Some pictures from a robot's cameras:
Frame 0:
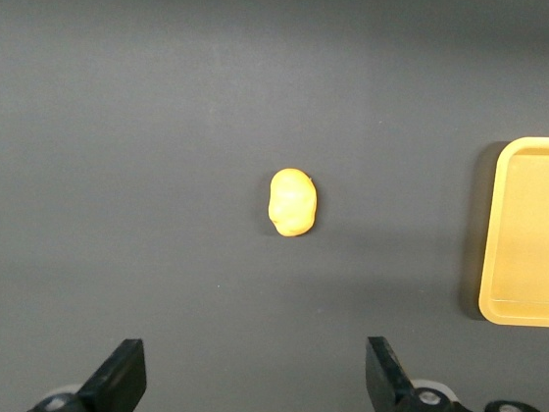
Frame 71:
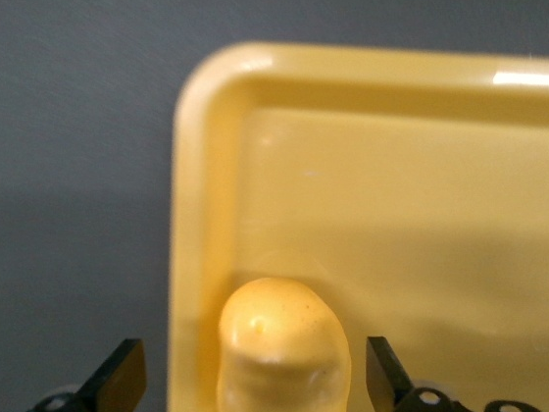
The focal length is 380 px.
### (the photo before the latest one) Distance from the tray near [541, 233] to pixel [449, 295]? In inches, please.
approx 5.9in

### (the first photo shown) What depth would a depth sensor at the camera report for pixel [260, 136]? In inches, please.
Close to 21.3in.

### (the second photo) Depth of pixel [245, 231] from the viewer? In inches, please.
Roughly 8.0in.

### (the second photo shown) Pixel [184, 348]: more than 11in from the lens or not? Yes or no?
no

